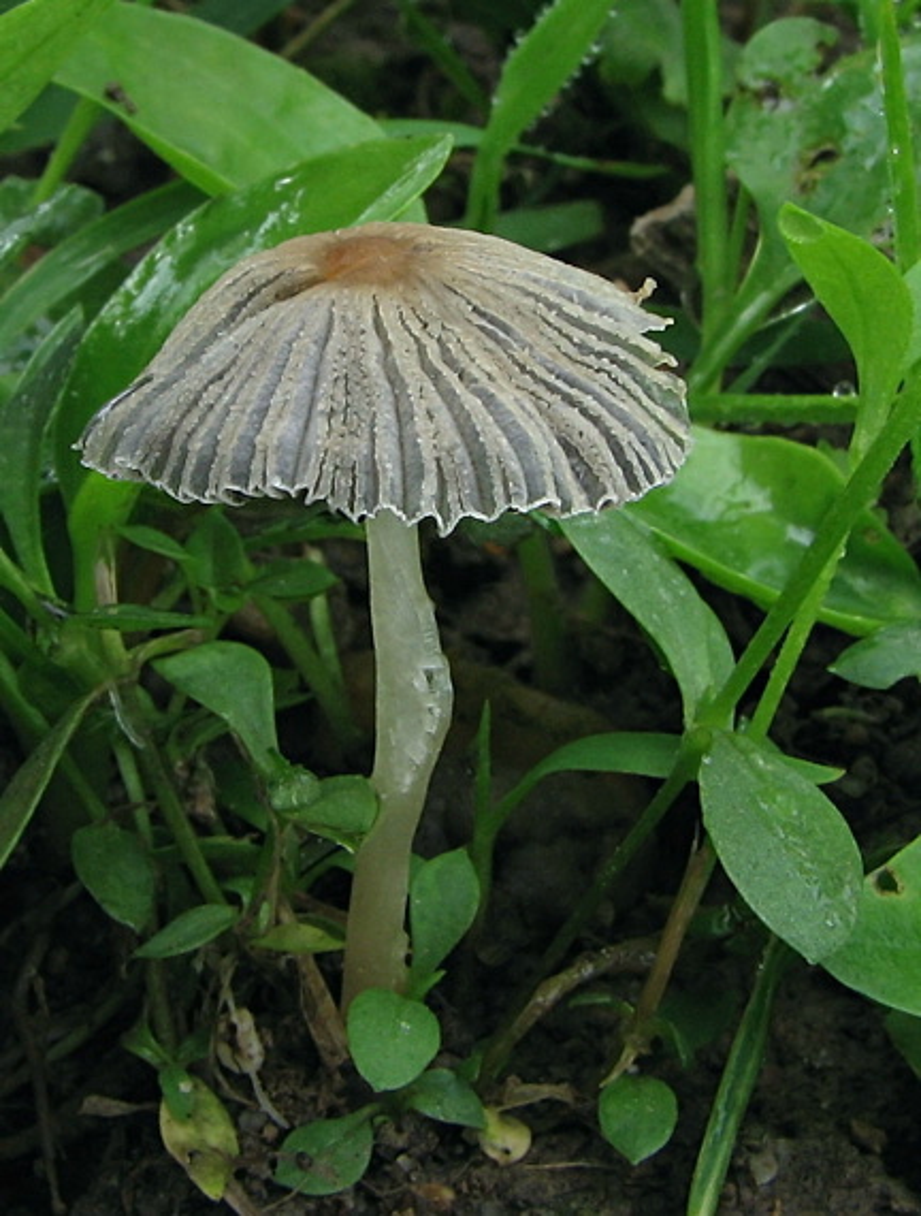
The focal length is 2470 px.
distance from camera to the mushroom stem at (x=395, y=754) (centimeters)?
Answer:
16.8 cm
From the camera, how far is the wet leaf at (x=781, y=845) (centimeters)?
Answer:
15.7 cm
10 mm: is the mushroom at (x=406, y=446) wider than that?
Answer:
Yes
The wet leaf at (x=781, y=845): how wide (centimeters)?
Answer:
0.8 cm
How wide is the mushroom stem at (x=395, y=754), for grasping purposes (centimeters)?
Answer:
0.4 cm
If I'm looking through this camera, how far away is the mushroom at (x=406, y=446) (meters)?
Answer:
0.142 m
